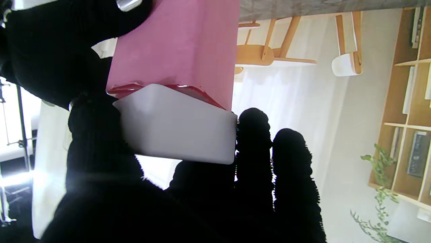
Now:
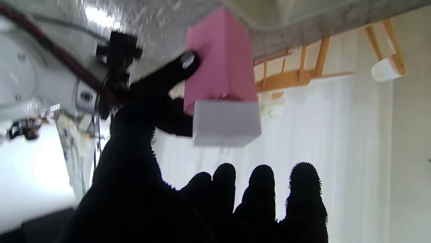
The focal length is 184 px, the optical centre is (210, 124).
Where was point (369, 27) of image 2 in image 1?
[340, 15]
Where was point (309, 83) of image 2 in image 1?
[271, 63]
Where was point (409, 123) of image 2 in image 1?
[352, 122]
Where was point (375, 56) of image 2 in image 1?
[338, 49]
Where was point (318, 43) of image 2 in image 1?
[288, 20]
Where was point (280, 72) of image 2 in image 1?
[243, 44]
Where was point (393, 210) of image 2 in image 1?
[322, 196]
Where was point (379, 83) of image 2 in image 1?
[337, 78]
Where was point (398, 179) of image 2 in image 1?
[333, 170]
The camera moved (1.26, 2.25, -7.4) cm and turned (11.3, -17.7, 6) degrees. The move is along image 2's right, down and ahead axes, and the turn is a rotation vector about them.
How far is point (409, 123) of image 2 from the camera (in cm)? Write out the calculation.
Same point in image 1: (352, 122)
Lens distortion: small
Without the rotation = (352, 122) rotated by (-11.3, 17.7, -6) degrees = (480, 141)
Disparity in x = 480 − 409 = 71 px
Pixels from centre = 480 − 210 = 270 px
Depth = (focal length × move right − pixels from centre × move ahead) / disparity = (184 × 1.26 − 270 × (-7.4)) / 71 = (231.84 − (-1998)) / 71 = 2229.84 / 71 = 31.4 cm
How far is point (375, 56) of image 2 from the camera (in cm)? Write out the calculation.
Same point in image 1: (338, 49)
Lens distortion: small
Without the rotation = (338, 49) rotated by (-11.3, 17.7, -6) degrees = (422, 53)
Disparity in x = 422 − 375 = 47 px
Pixels from centre = 422 − 210 = 212 px
Depth = (focal length × move right − pixels from centre × move ahead) / disparity = (184 × 1.26 − 212 × (-7.4)) / 47 = (231.84 − (-1568.8)) / 47 = 1800.64 / 47 = 38.3 cm
